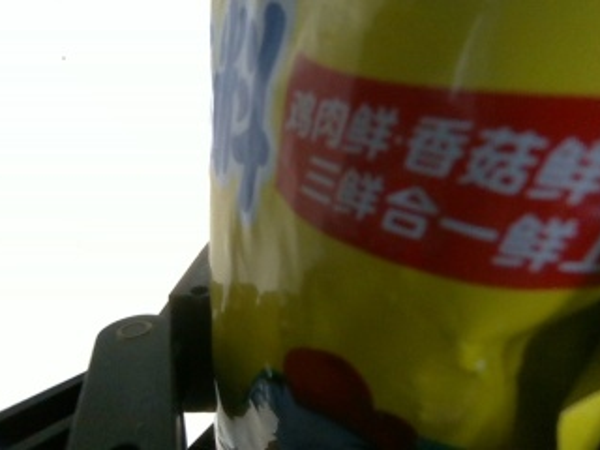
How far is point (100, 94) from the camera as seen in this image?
0.208 meters

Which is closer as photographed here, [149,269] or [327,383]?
[327,383]

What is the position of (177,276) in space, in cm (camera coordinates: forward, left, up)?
(31.2, 9.2, -3.9)

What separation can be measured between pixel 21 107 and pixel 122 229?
88 millimetres

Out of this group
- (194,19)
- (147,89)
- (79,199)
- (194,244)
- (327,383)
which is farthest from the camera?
(194,244)

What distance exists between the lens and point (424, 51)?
0.144 feet

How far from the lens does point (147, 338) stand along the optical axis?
8.0cm

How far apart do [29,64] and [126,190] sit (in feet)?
0.275

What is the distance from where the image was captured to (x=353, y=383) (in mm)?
60

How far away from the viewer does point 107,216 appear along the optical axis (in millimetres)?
230

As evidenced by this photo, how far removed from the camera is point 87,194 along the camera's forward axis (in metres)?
0.213

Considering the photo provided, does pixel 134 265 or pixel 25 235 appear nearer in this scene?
pixel 25 235

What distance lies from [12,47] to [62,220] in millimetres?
77

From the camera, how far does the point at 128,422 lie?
0.201 ft

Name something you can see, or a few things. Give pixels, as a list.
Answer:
- pouch [450,188]

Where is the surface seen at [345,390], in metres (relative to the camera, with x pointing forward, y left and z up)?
(0.061, -0.007, -0.025)

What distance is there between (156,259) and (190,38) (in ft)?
0.483

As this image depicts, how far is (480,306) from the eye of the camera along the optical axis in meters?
0.050
